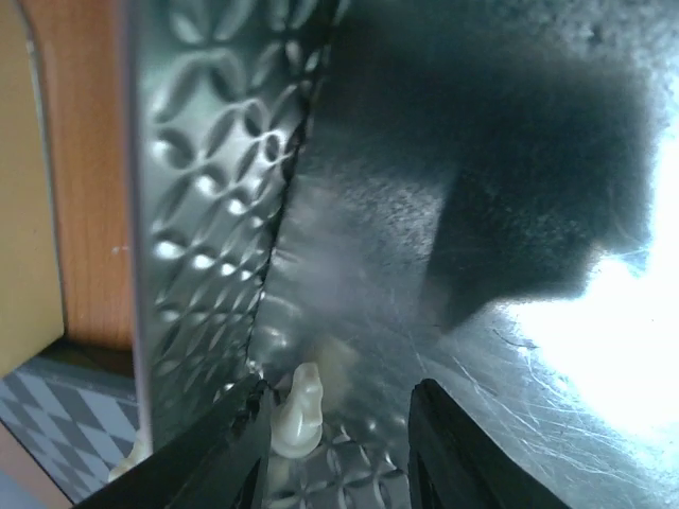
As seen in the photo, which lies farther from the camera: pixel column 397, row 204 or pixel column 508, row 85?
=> Looking at pixel column 397, row 204 and pixel column 508, row 85, the one further back is pixel column 397, row 204.
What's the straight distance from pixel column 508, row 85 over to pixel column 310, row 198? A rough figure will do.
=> Going straight from pixel column 508, row 85 to pixel column 310, row 198 covers 49 mm.
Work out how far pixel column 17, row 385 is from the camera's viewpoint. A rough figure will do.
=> Measured from the camera, pixel column 17, row 385 is 246 mm away.
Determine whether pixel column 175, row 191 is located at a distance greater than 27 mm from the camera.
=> yep
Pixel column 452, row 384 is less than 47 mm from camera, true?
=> nope
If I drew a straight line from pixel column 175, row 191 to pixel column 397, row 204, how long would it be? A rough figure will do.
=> The distance separating pixel column 175, row 191 and pixel column 397, row 204 is roughly 47 mm.
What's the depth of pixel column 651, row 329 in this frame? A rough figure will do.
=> From the viewpoint of this photo, pixel column 651, row 329 is 79 mm away.
